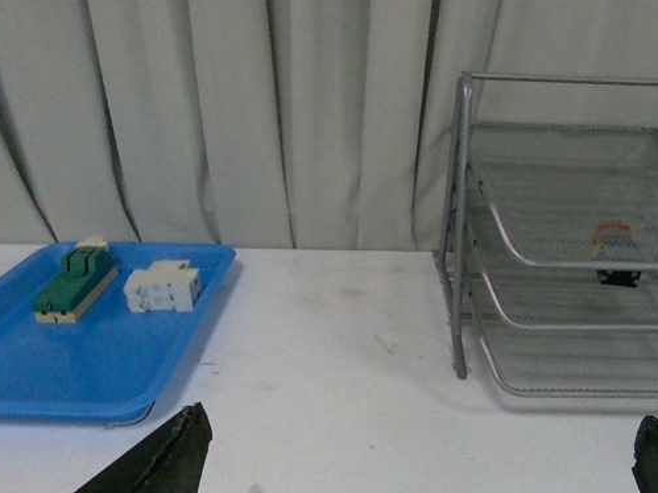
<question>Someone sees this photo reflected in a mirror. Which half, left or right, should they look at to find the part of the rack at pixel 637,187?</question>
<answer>left</answer>
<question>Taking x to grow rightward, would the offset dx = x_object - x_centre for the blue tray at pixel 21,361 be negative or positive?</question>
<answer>negative</answer>
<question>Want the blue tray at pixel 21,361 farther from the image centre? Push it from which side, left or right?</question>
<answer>right</answer>
